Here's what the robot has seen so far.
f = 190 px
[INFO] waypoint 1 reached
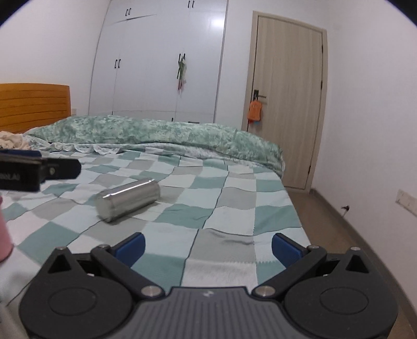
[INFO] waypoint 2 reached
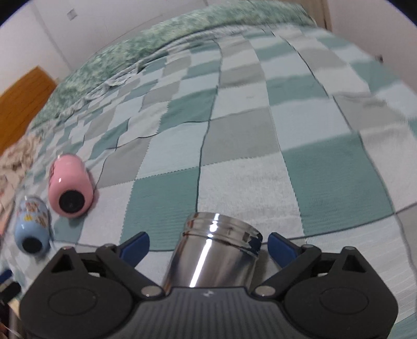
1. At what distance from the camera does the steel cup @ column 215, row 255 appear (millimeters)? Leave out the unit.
106
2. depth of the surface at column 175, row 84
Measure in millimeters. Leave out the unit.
433
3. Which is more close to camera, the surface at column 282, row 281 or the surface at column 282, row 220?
surface at column 282, row 281
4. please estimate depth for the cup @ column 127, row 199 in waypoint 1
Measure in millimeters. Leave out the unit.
371
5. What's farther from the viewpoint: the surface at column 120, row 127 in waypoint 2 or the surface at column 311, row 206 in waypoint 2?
surface at column 120, row 127 in waypoint 2
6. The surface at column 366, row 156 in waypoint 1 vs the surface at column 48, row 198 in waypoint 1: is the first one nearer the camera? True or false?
false
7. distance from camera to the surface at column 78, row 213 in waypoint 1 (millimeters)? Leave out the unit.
352
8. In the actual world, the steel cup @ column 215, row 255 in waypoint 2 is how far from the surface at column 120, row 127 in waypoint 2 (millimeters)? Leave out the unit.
403
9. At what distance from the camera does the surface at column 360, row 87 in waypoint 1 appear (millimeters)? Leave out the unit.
1127
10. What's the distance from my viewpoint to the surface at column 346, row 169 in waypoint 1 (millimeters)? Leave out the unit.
1441
